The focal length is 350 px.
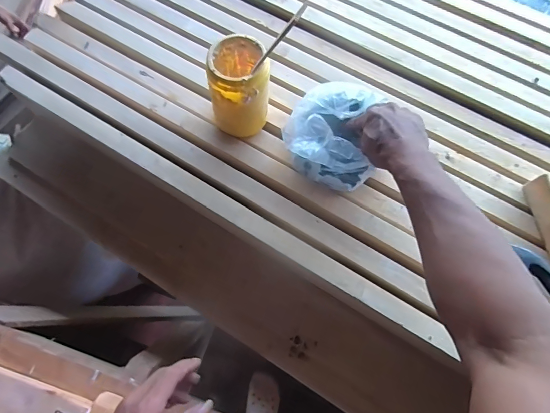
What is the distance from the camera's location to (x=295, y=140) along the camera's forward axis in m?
0.56

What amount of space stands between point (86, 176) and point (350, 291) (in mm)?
529

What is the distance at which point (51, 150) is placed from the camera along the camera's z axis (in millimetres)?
681

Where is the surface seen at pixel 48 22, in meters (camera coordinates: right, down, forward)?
(-0.446, -0.360, 0.668)

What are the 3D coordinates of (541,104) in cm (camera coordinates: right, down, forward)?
(48.0, -18.4, 66.1)

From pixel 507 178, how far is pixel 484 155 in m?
0.05

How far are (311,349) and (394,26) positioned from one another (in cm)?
64.3

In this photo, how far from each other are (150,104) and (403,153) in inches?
17.09

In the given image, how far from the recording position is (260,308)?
2.094 ft

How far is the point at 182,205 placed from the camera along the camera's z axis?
666mm

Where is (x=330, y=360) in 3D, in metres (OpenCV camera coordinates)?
(0.089, 0.254, 0.585)

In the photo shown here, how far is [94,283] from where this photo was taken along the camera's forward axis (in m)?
1.07

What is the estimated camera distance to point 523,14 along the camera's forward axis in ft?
2.47

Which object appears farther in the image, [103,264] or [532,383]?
[103,264]

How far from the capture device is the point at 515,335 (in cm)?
29.0

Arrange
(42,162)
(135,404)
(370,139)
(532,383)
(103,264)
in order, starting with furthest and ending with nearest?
(103,264), (42,162), (370,139), (135,404), (532,383)

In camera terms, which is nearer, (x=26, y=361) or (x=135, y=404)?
(x=135, y=404)

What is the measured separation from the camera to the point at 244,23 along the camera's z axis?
71.3 centimetres

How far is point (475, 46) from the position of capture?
69.7 cm

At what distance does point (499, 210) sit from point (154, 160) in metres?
0.59

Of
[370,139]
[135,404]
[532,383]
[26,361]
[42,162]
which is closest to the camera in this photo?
[532,383]

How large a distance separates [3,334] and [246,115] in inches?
22.22

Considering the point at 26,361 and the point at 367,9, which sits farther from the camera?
the point at 367,9
